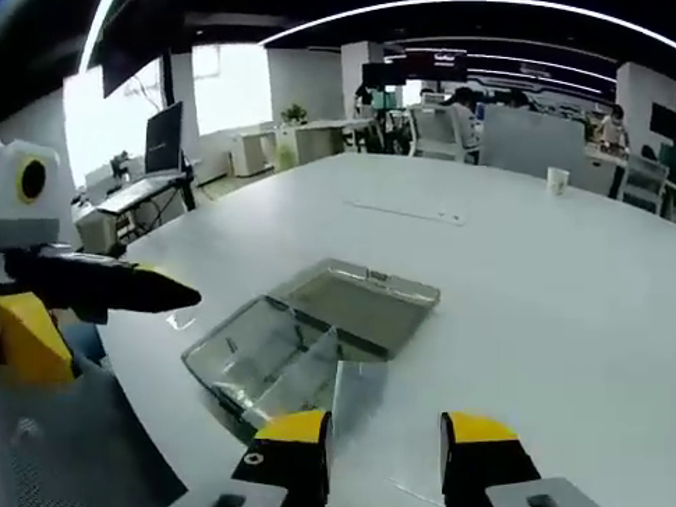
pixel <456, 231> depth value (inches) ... 20.1
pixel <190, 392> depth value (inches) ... 10.1
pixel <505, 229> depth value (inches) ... 19.9
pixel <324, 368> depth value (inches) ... 9.8
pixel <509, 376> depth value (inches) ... 9.0
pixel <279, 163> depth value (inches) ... 164.4
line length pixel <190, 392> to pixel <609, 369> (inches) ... 17.9
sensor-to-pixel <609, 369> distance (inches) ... 7.6
